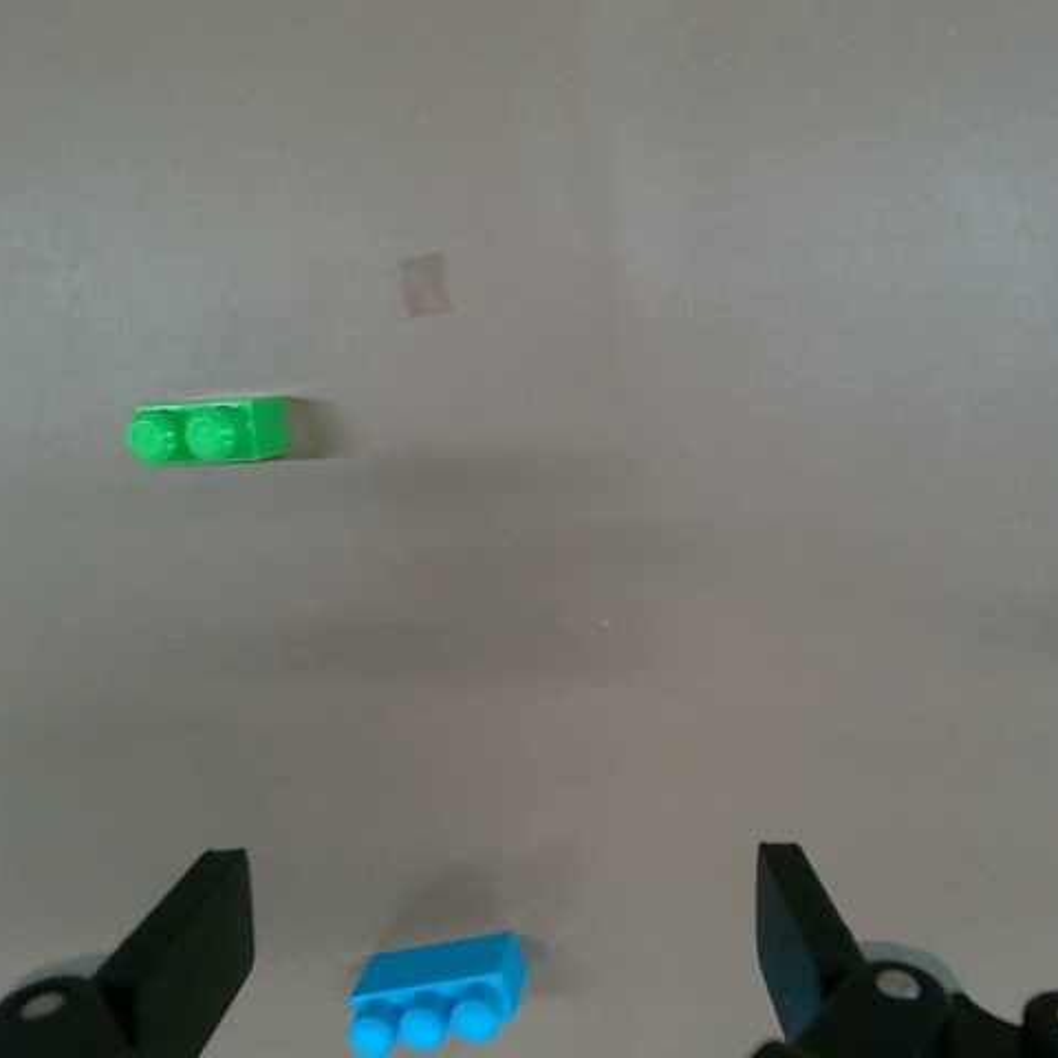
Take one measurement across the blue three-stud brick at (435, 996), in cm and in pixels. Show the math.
Actual span ≈ 10.0 cm
Edges: (353, 1011), (525, 981)
Span in the image = √((525 − 353)² + (1011 − 981)²) = 175 px
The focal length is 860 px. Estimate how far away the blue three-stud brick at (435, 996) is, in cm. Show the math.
Distance from the camera = focal length × actual span / span in the image = 860 × 10.0 / 175 = 49.1 cm
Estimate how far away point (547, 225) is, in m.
0.43
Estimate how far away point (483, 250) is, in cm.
43.3
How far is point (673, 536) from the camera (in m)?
0.45
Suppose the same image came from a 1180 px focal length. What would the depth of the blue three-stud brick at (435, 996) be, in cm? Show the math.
Distance from the camera = focal length × actual span / span in the image = 1180 × 10.0 / 175 = 67.4 cm
